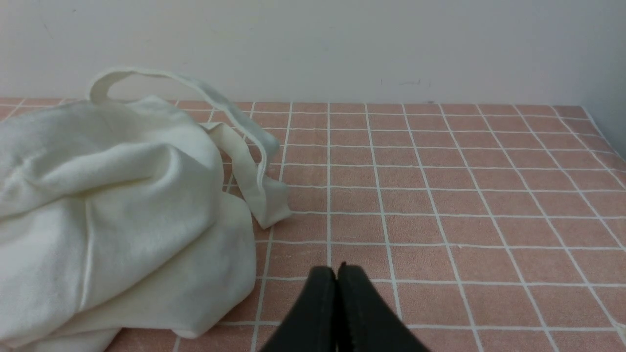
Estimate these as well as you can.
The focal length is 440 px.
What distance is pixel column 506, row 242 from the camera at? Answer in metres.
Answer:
0.376 metres.
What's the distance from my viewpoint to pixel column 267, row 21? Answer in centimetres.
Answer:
49.5 centimetres.
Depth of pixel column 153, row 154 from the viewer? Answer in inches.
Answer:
10.6 inches.
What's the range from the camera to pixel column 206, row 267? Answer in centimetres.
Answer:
27.9 centimetres.
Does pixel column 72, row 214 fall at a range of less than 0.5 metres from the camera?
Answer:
Yes.
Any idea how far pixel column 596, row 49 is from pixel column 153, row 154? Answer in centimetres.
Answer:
53.7 centimetres.
